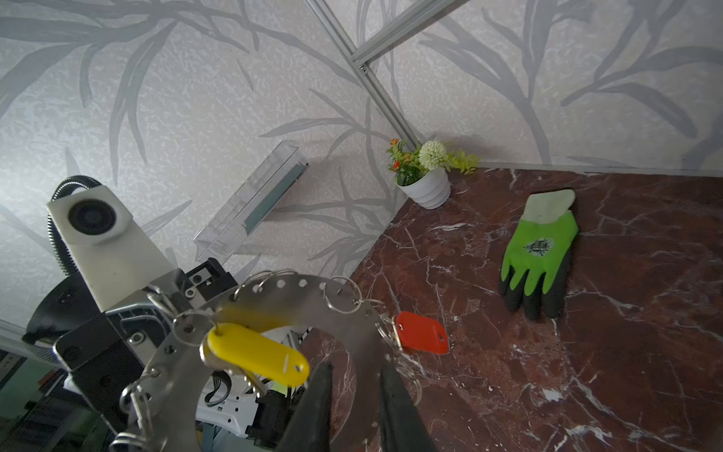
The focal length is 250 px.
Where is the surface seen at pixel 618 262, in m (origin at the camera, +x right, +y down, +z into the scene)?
(0.396, 0.048, 0.377)

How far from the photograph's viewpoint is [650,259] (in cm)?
35.5

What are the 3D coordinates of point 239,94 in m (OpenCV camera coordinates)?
(-0.290, -0.323, 0.657)

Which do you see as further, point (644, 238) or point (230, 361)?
point (644, 238)

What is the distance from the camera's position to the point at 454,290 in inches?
21.06

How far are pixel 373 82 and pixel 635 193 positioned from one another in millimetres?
636

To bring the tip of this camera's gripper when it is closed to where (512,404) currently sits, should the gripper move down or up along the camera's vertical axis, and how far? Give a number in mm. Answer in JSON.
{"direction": "down", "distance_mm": 188}

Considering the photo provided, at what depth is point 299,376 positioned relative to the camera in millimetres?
116

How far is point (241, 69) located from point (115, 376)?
0.688 m

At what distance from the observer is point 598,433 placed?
299 mm

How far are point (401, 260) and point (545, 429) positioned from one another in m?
0.421

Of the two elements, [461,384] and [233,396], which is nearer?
[461,384]

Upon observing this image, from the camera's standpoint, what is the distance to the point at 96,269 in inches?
6.64

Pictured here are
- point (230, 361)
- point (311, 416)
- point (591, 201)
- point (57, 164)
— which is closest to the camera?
point (311, 416)

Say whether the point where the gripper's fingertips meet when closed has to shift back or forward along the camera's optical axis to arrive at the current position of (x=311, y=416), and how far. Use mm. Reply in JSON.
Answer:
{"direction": "back", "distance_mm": 28}

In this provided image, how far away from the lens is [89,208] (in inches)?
6.49

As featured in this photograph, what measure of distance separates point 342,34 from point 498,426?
2.836 ft

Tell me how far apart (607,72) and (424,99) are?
0.376 metres

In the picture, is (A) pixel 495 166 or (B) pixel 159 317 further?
(A) pixel 495 166

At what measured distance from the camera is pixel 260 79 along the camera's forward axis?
66.8cm

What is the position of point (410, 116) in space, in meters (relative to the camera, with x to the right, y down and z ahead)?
(0.183, -0.327, 0.800)

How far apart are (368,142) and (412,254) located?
0.380 meters

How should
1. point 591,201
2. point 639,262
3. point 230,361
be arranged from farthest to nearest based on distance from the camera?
point 591,201 > point 639,262 > point 230,361

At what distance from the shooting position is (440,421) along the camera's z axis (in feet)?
1.365

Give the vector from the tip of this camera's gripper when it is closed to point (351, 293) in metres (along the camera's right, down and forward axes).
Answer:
(0.001, -0.020, 0.034)

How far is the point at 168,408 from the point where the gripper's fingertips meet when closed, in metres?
0.082

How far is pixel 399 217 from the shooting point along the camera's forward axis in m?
0.819
